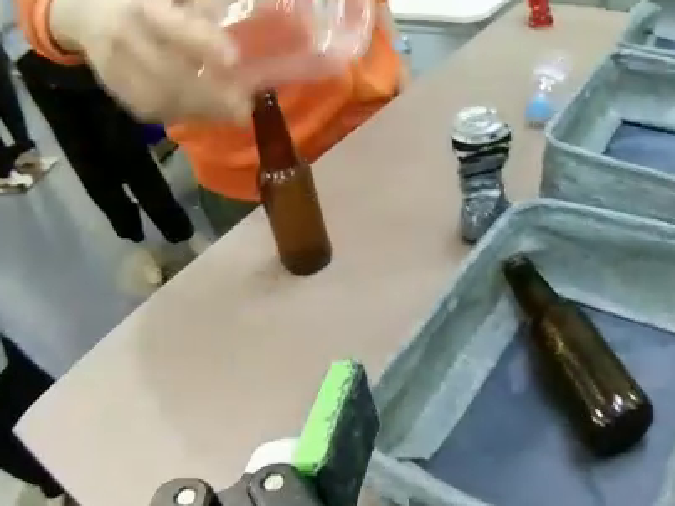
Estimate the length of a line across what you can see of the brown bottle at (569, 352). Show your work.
Real span: about 5.0 cm
Edges: (542, 371), (598, 334)
Apparent span = sqrt((598 - 542)^2 + (371 - 334)^2) = 67 px
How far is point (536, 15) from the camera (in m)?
1.104
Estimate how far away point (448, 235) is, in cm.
63.2
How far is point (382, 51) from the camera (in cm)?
92.4
